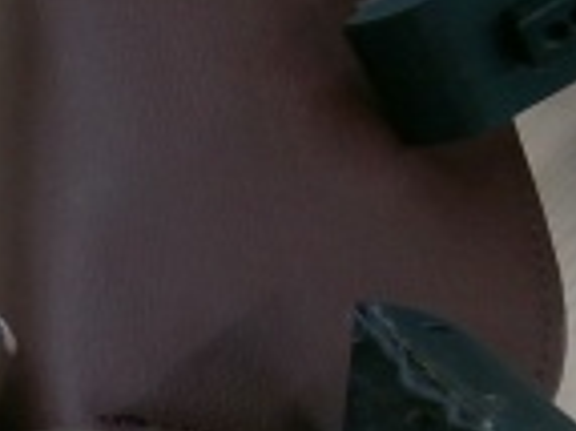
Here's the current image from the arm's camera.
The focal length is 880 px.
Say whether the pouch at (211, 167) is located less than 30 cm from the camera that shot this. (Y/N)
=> Y
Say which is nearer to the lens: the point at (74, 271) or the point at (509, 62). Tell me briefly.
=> The point at (74, 271) is nearer the lens.
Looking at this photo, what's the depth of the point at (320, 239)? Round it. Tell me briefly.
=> Roughly 12 cm from the viewpoint.
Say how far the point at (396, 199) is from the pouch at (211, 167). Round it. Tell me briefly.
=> About 3 cm.
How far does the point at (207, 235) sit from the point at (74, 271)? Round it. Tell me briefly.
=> approx 2 cm
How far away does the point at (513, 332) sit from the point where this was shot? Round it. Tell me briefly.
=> Depth: 12 cm.
